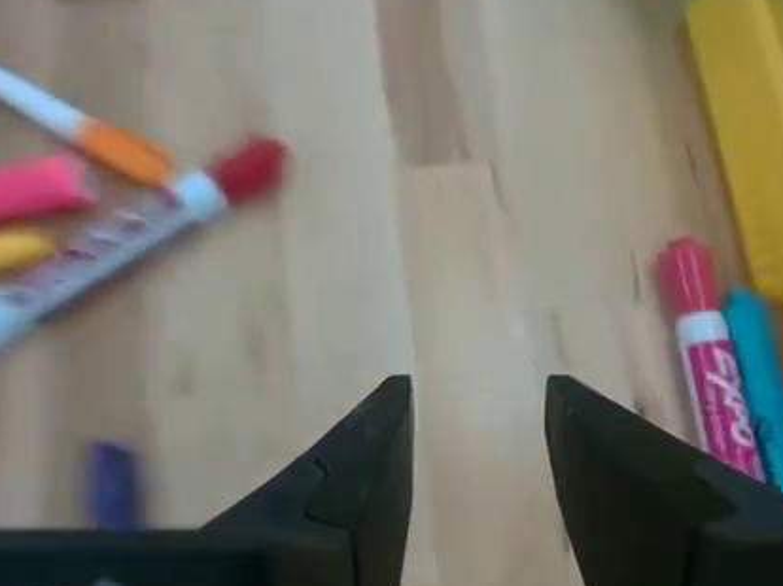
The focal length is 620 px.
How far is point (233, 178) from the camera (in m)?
0.219
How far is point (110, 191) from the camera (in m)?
0.231
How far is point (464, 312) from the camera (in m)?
0.227
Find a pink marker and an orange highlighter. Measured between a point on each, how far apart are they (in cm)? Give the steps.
Pink marker: at (685, 261), depth ≈ 21.9 cm
Orange highlighter: at (112, 146), depth ≈ 22.5 cm
Difference in the image plane ≈ 21.3 cm
Depth difference = 22.5 - 21.9 = 0.6 cm
Total distance = √(difference in the image plane² + depth difference²) = √(21.3² + 0.6²) = 21.3 cm
